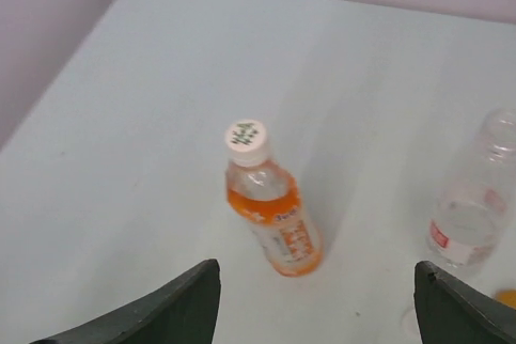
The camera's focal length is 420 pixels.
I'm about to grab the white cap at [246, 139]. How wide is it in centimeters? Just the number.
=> 2.6
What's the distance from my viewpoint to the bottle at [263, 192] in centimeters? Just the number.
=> 31.0
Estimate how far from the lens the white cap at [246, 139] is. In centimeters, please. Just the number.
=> 28.2
